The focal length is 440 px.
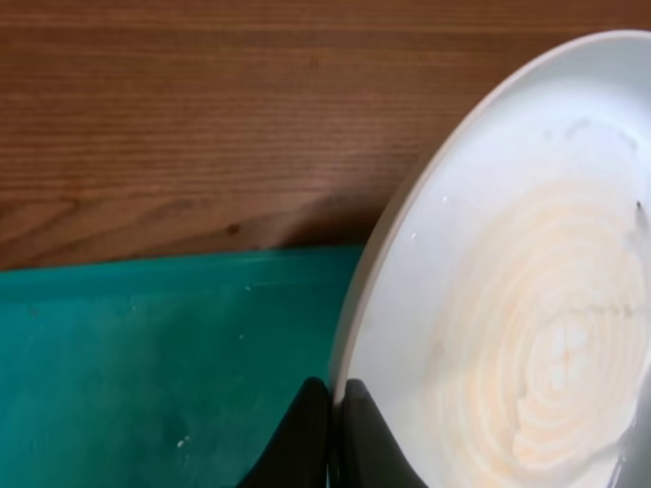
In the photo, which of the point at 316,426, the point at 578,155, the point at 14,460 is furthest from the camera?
the point at 14,460

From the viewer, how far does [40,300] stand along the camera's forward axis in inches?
8.31

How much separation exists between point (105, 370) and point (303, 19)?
210 mm

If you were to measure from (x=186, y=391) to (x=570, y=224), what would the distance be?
184 mm

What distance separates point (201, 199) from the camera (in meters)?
0.23

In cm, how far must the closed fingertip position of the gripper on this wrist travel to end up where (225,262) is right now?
13.6

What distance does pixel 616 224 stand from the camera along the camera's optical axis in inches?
5.37

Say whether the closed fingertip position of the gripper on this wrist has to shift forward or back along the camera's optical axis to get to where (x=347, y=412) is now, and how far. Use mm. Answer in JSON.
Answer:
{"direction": "back", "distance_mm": 19}

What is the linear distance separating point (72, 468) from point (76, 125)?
6.56 inches

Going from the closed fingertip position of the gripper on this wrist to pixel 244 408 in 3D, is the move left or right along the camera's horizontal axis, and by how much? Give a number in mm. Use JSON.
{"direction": "left", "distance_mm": 41}

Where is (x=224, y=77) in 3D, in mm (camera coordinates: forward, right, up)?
(234, -54, 88)

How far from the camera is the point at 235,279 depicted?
22.3cm

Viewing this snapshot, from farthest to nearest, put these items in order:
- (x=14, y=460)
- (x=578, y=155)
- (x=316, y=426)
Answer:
(x=14, y=460)
(x=578, y=155)
(x=316, y=426)

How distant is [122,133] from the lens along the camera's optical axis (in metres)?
0.23

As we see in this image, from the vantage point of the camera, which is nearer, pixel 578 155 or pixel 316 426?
pixel 316 426

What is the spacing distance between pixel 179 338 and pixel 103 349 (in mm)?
36

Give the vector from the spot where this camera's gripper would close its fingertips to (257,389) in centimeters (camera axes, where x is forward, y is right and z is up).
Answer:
(12.7, -3.5, -4.0)

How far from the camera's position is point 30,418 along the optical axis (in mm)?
207

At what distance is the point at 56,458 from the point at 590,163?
0.831ft

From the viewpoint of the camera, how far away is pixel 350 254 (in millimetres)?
233

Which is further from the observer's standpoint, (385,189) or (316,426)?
(385,189)

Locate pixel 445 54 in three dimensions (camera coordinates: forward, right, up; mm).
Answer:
(253, 69, 110)

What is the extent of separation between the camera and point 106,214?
0.22 metres

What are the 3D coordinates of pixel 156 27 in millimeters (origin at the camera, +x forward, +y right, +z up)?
(231, -89, 114)

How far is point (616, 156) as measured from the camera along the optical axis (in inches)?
5.23

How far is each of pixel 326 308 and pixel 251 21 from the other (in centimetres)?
16.0

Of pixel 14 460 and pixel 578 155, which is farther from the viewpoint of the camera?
pixel 14 460
